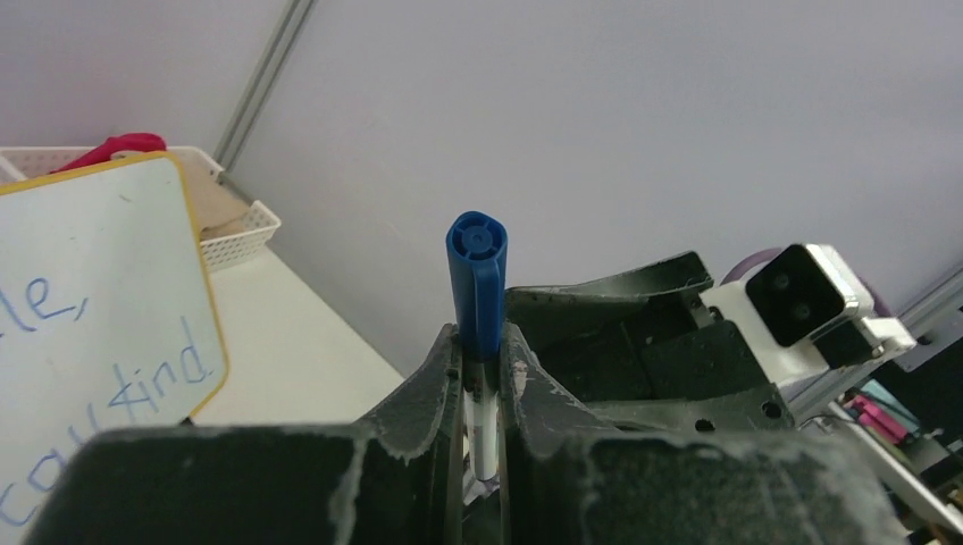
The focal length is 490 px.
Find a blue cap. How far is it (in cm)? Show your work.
Location: (476, 239)
Opposite edges: (452, 286), (503, 286)
Apparent span = 503 - 452 = 51 px
True span ~ 1.1 cm
Distance = focal length * true span / apparent span = 490 * 1.1 / 51 = 10.6 cm
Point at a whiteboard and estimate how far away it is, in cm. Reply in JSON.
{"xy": [111, 346], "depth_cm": 42.7}
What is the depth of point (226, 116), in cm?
89.1
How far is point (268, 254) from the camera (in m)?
0.863
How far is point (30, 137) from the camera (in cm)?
64.4
